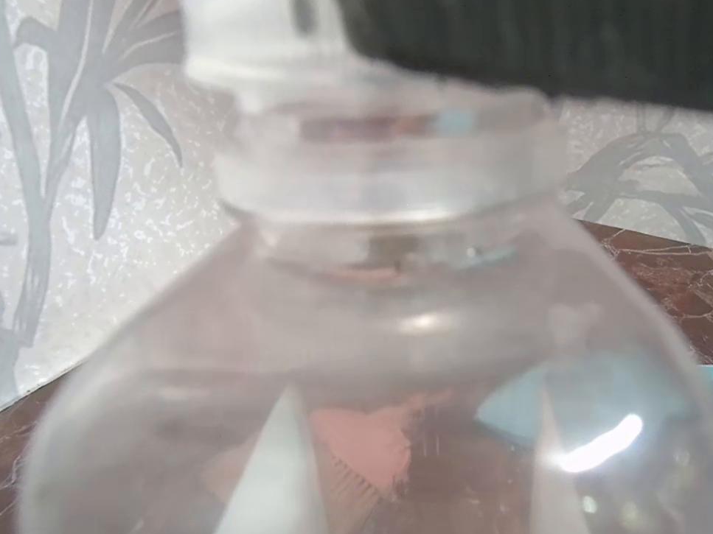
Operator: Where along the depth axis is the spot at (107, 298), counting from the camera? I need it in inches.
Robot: 22.7
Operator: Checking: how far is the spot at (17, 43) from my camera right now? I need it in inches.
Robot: 19.1
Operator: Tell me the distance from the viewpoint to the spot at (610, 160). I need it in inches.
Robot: 24.7
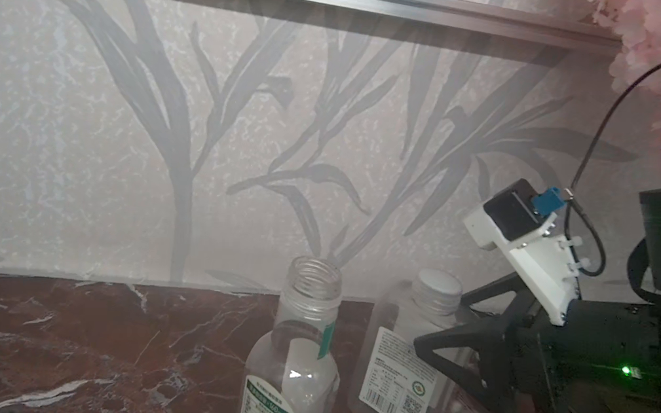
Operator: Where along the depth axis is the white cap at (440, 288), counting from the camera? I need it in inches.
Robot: 16.7
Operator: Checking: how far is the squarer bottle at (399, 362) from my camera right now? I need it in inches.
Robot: 17.4
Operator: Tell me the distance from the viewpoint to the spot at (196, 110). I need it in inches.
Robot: 21.4
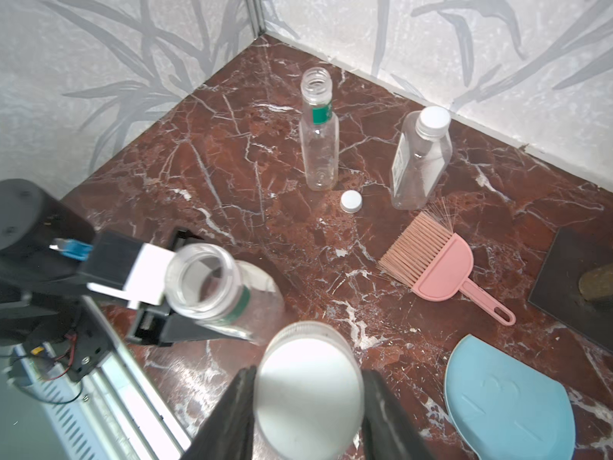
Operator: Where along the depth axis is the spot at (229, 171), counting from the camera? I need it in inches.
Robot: 21.6
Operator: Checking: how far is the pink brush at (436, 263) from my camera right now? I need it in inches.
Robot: 16.5
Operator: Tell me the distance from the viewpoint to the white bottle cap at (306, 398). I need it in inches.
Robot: 3.5
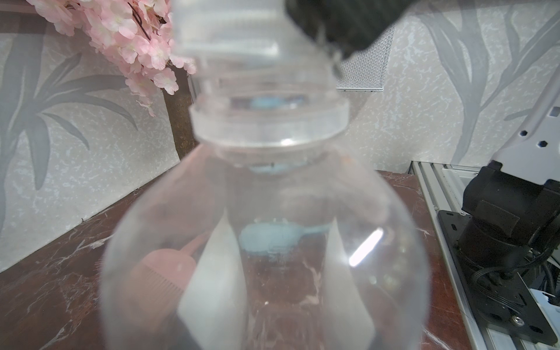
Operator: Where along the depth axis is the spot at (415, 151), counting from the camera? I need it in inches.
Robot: 22.2
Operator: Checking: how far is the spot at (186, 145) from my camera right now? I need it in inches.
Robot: 17.3
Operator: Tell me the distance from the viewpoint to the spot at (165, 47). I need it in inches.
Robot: 12.2
